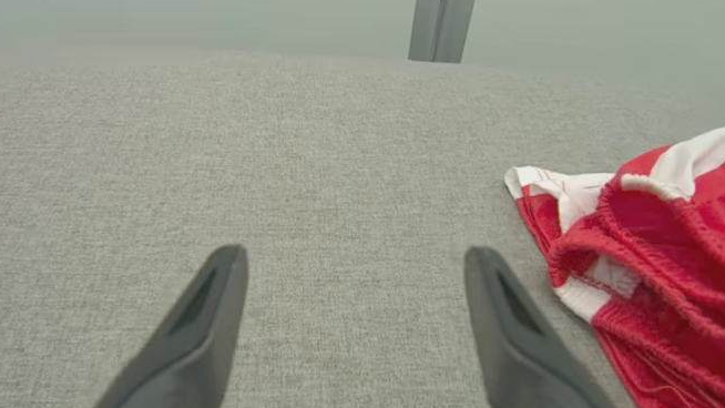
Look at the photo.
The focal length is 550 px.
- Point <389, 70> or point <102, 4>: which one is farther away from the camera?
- point <102, 4>
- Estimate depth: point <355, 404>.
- ~17.8 cm
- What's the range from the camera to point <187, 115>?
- ~31.4 cm
